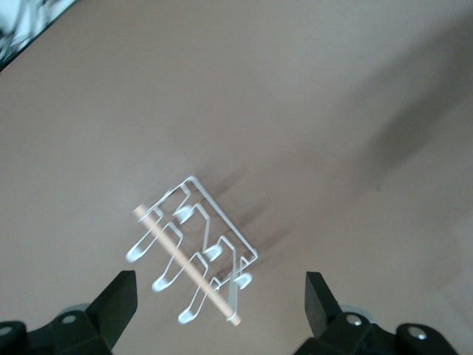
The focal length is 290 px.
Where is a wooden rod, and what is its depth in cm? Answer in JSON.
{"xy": [148, 221], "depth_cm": 44.1}
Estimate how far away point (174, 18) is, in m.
0.57
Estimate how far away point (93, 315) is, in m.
0.11
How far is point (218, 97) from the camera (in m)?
0.59
